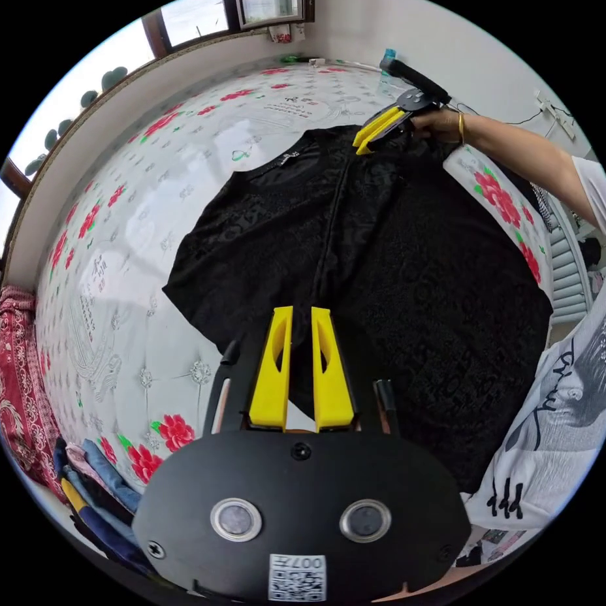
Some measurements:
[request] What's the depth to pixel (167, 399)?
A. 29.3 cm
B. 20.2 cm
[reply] B
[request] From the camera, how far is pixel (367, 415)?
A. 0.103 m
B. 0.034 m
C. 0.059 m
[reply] C
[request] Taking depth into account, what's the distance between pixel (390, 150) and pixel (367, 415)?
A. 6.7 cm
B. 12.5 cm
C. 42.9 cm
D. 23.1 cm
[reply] C
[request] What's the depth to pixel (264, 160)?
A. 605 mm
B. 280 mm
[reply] B
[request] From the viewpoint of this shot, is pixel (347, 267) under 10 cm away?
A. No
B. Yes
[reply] A
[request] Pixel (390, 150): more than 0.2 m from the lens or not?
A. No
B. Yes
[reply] B
